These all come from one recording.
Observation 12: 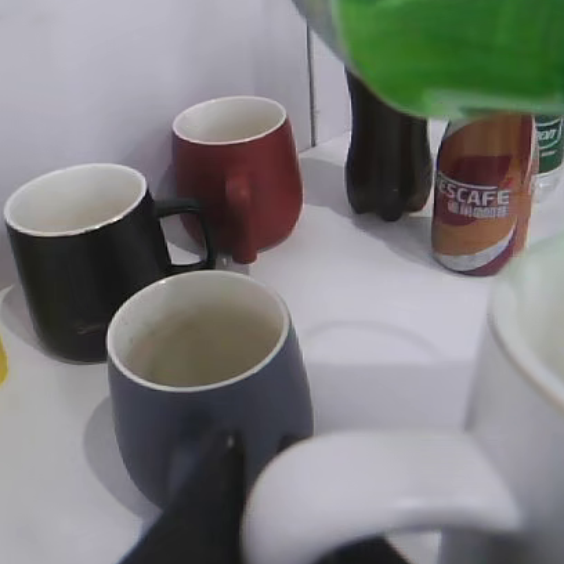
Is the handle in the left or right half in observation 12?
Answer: left
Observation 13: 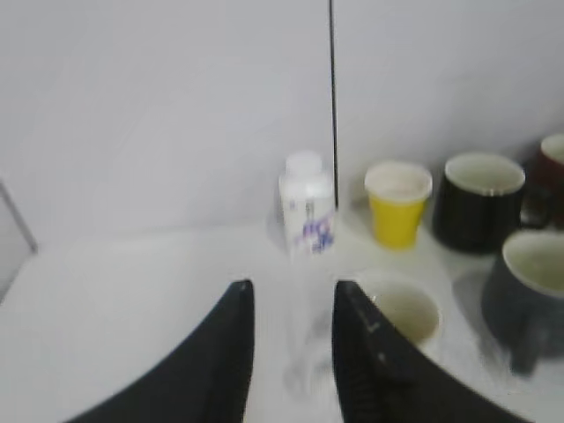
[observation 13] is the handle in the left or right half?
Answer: right
